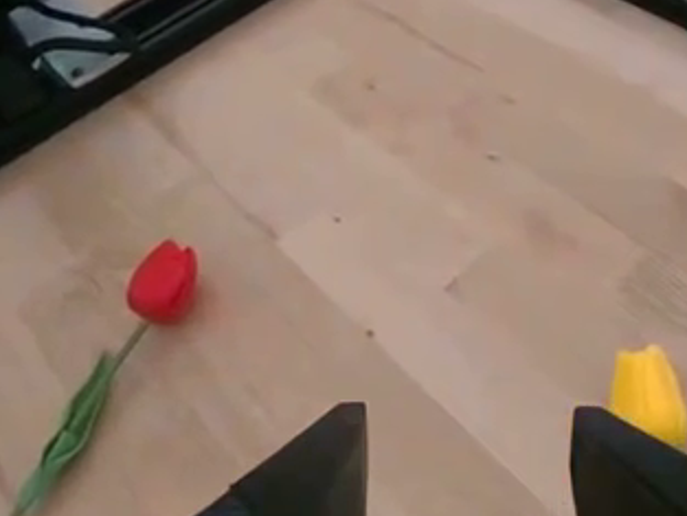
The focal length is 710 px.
1. Of the spot at [358, 488] and the spot at [154, 411], which sits deeper in the scene?
a. the spot at [154, 411] b. the spot at [358, 488]
a
2. Judging from the image, how far is the spot at [483, 110] from the spot at [154, 411]?
a. 132 centimeters b. 27 centimeters c. 78 centimeters d. 46 centimeters
b
3. If I'm looking through this camera, how far away is the spot at [554, 86]?
a. 10 centimeters b. 46 centimeters c. 22 centimeters
b
4. hey which is further back, the spot at [483, 110] or the spot at [314, 391]
a. the spot at [483, 110] b. the spot at [314, 391]
a
5. What depth would a depth sensor at the camera report for the spot at [488, 297]?
a. 19 centimeters b. 37 centimeters
b
6. Please report the distance between the lens and the spot at [172, 385].
a. 67 centimeters b. 38 centimeters c. 202 centimeters d. 116 centimeters
b
7. What is the direct line distance between the spot at [172, 385] and the spot at [314, 391]?
a. 4 centimeters b. 12 centimeters c. 8 centimeters d. 5 centimeters
c
